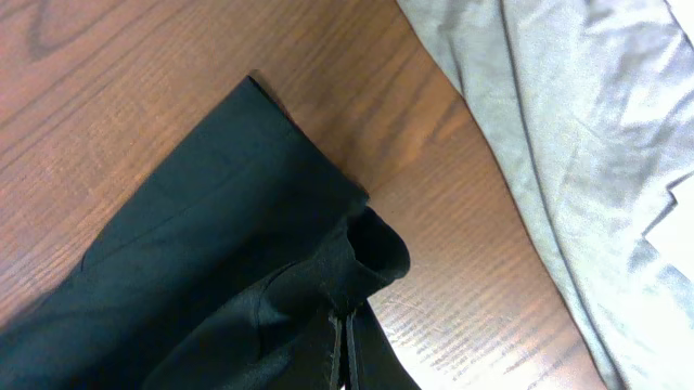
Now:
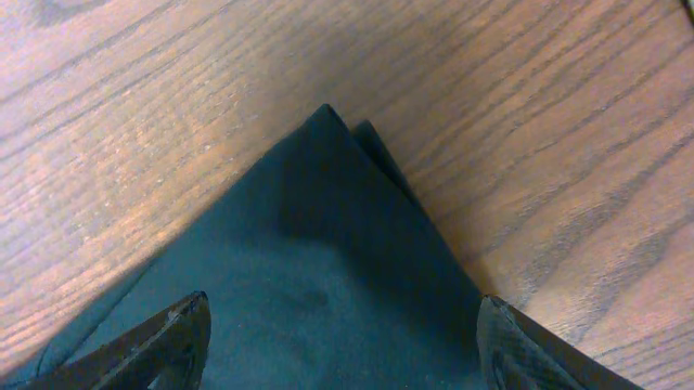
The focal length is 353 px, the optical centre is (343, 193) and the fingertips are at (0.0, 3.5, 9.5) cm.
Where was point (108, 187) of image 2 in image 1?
[99, 155]
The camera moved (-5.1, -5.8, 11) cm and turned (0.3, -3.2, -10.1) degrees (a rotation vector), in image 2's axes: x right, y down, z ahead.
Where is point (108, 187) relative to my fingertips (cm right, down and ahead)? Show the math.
In image 1: (99, 155)
Lens distortion: small
Without the rotation = (99, 155) rotated by (-0.3, 3.2, 10.1) degrees = (137, 119)
Shift in y = 119 - 187 = -68 px
Pixels from centre = 119 - 193 = -74 px
Depth = (focal length * move down - pixels from centre * move ahead) / shift = (353 * (-5.8) - (-74) * 11) / (-68) = (-2047.4 - (-814)) / (-68) = -1233.4 / (-68) = 18.1 cm
Right of the camera = (x - centre x) * depth / focal length = (108 - 343) * 18.1 / 353 = -12.0 cm
Down from the camera = (y - centre y) * depth / focal length = (187 - 193) * 18.1 / 353 = -0.3 cm
Offset = (right, down, depth) - fingertips = (-12.0, -0.3, 18.1) - (0.0, 3.5, 9.5) = (-12.0, -3.8, 8.6) cm
Between the fingers? no
